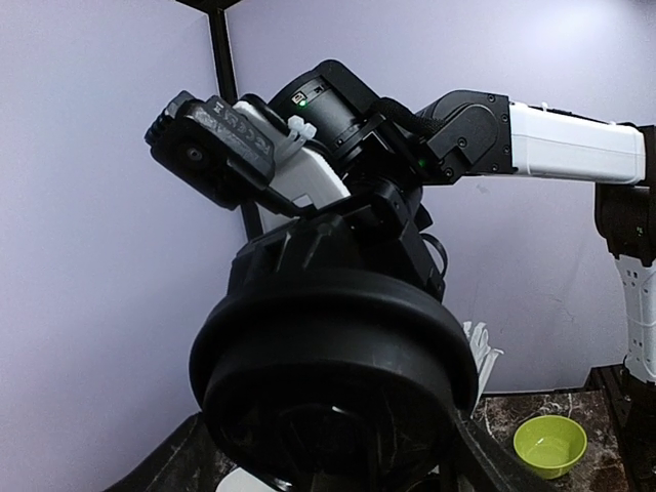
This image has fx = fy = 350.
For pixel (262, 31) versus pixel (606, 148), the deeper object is pixel (262, 31).
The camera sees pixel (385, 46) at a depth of 23.7 inches.
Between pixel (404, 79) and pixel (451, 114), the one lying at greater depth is pixel (404, 79).
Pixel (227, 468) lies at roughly 20.7 inches from the camera.
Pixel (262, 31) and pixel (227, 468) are 35.6 inches apart.
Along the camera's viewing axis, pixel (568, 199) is 20.4 inches out.
